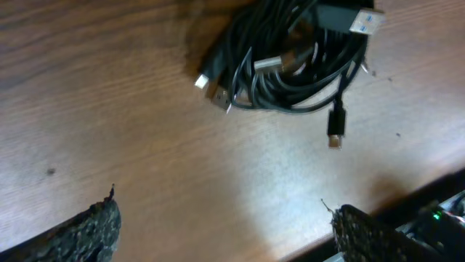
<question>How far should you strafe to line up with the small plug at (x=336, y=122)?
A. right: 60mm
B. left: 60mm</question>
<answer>A</answer>
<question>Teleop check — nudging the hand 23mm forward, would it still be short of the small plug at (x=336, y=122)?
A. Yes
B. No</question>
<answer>A</answer>
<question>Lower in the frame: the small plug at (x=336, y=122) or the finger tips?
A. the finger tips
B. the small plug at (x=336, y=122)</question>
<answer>A</answer>
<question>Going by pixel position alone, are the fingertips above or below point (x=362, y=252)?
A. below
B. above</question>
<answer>B</answer>
